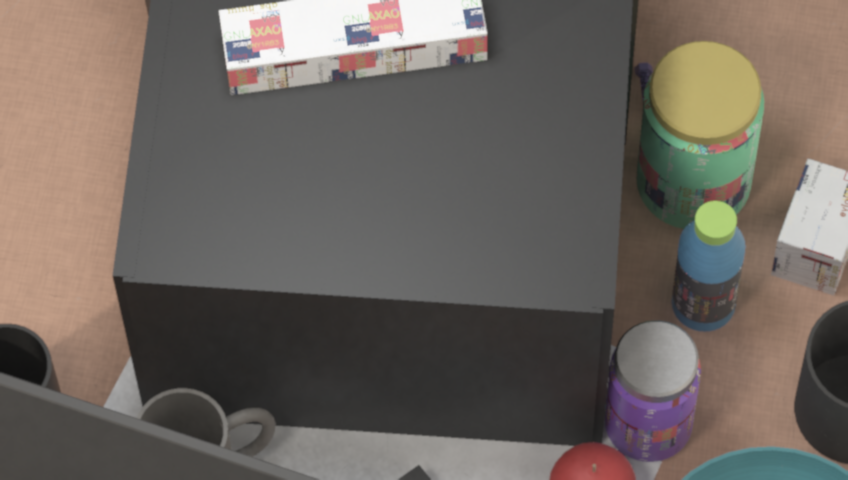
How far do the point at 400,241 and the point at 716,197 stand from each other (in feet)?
1.05

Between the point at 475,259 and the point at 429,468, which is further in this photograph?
the point at 429,468

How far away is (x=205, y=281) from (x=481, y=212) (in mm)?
198

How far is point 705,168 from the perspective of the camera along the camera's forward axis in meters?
2.35

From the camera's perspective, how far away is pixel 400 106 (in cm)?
223.8

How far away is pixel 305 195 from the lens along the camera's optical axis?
220.6 cm

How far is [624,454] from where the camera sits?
235.9 cm

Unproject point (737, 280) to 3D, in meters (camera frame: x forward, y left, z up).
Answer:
(2.357, -0.234, -0.030)

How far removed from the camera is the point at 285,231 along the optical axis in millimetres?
2194

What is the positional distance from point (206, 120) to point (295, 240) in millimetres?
116

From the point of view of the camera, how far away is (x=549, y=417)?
2.33m

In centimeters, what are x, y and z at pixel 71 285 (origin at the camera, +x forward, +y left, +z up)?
(243.7, 27.2, -3.5)

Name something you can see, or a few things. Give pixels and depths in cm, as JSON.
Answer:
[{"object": "jar", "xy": [652, 391], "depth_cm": 225.6}]

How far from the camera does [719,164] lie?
235.2cm

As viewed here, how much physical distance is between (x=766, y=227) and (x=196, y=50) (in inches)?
19.14

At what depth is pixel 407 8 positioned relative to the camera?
2229 mm

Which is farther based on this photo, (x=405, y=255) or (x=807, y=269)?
(x=807, y=269)
